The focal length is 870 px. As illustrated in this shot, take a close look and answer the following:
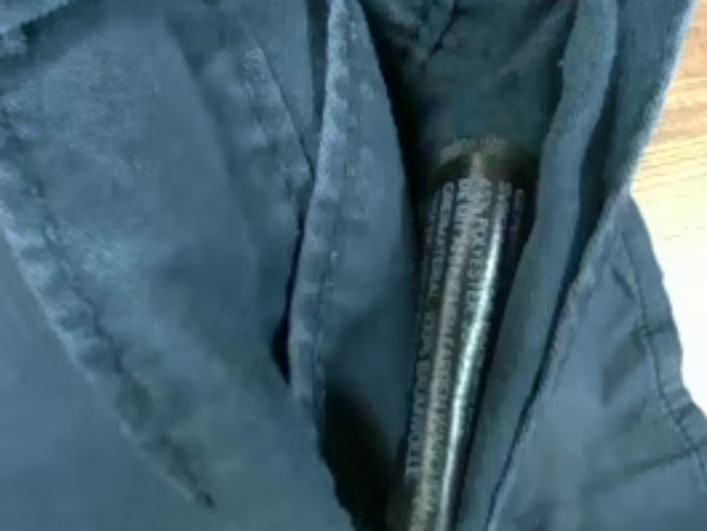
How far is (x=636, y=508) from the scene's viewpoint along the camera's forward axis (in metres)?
0.287

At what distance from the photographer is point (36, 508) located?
20.0 cm

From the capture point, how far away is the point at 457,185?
10.6 cm

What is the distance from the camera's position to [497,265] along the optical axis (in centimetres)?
10.4

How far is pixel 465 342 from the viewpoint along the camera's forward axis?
102mm

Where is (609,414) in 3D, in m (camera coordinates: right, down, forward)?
(0.090, 0.052, 0.297)

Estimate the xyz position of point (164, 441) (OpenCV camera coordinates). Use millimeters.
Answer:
(-21, 19, 97)

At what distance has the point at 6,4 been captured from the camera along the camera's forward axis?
0.347 feet

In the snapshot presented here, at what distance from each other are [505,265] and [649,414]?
0.219m

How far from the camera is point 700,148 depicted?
1.132 ft

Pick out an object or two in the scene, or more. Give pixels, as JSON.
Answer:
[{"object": "cloth", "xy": [94, 329]}]

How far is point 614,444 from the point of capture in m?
0.295
